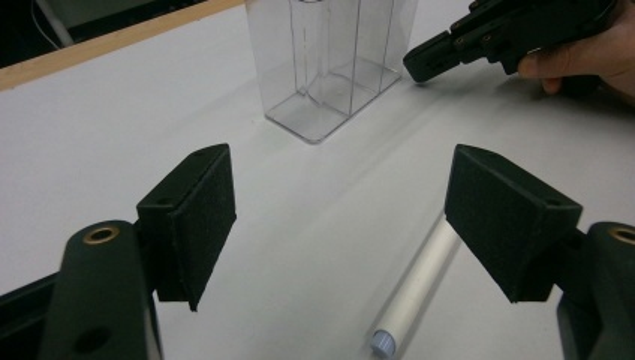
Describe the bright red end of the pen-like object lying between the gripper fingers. The end of that object is not red; it is a bluish grey.
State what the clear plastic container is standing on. A white tabletop
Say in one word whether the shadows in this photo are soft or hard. Soft
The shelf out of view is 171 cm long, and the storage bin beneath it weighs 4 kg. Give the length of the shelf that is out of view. 171 cm
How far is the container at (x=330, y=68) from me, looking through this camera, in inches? 8.2 inches
